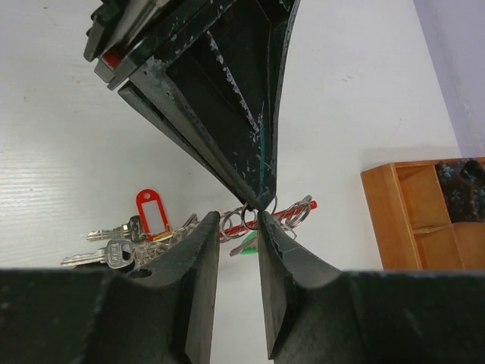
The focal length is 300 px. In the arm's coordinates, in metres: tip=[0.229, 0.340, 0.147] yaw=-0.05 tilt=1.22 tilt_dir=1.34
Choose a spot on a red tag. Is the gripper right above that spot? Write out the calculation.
Red tag: pixel (154, 219)
Where the gripper would land: (238, 216)
Error right in the picture ≈ -0.017 m
Error up in the picture ≈ 0.016 m
Picture right, in the arm's axes = (cos(yaw), sin(yaw)) = (cos(-0.05), sin(-0.05)) = (0.999, -0.050)
Picture up, in the arm's axes = (-sin(yaw), cos(yaw)) = (0.050, 0.999)
Move = error right * picture right + error up * picture up = -0.017 * (0.999, -0.050) + 0.016 * (0.050, 0.999) = (-0.016, 0.017) m
New position = tip + move = (0.229, 0.340) + (-0.016, 0.017) = (0.213, 0.357) m
Length of the move = sqrt((-0.016)^2 + 0.017^2) = 0.023 m
Lined up (within 0.02 m)? 0.023 >= 0.02, so no
